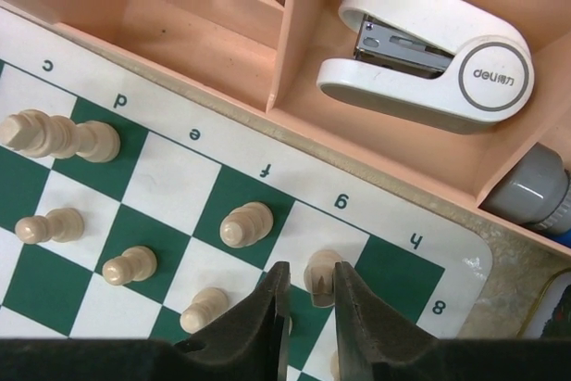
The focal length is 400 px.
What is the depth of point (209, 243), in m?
0.187
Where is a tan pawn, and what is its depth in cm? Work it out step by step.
Position in the image: (56, 226)
Endpoints: (16, 233), (82, 221)
Apparent size = sqrt((82 - 16)^2 + (233 - 221)^2) = 67 px
Actual size: about 2.8 cm
Depth = focal length * actual size / apparent size = 400 * 2.8 / 67 = 16.7 cm
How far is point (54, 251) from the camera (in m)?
0.192
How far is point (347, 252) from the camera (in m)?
0.184
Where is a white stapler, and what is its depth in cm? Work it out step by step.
Position in the image: (438, 71)
Endpoints: (357, 39), (532, 86)
Apparent size = sqrt((532 - 357)^2 + (86 - 39)^2) = 181 px
Actual size: about 5.6 cm
Depth = focal length * actual size / apparent size = 400 * 5.6 / 181 = 12.4 cm
